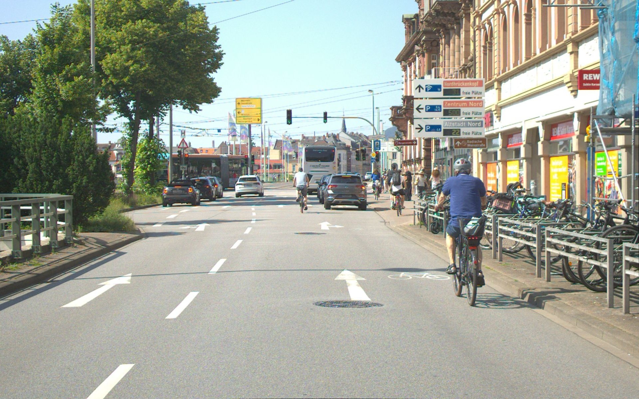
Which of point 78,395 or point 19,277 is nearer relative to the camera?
point 78,395

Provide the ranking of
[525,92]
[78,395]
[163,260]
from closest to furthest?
[78,395] → [163,260] → [525,92]

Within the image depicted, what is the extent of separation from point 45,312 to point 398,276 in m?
5.85

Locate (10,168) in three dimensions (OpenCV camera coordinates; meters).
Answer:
(-8.20, -0.73, 30.46)

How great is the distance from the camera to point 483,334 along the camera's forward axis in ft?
37.0

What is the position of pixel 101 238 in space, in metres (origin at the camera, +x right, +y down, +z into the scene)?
(-4.86, 0.97, 25.69)

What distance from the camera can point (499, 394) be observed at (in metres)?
8.20

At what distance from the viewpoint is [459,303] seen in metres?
14.0

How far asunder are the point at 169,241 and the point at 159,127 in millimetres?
42542

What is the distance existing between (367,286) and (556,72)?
2177cm

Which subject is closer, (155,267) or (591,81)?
(155,267)

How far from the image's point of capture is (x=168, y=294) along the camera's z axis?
50.6ft

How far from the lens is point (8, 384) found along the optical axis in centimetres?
900

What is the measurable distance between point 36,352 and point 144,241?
17.2 metres

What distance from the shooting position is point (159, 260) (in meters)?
21.7

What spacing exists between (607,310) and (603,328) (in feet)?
4.08

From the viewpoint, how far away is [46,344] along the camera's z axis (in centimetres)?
1130

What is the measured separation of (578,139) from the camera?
1448 inches

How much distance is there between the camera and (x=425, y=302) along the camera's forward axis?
557 inches

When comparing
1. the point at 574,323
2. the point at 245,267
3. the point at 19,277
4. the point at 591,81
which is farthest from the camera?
the point at 591,81

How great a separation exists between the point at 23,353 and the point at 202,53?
4739 centimetres

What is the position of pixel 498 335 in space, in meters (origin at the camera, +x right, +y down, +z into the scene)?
(1.78, 1.38, 11.25)

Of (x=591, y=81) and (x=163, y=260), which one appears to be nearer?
(x=163, y=260)
